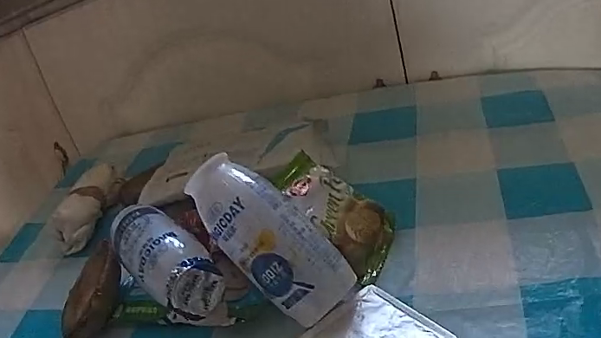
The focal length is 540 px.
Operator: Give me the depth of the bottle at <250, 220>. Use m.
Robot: About 0.25m.
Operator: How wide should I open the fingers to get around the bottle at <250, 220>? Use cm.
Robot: About 4cm.
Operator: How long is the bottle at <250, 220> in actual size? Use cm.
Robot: About 10cm.
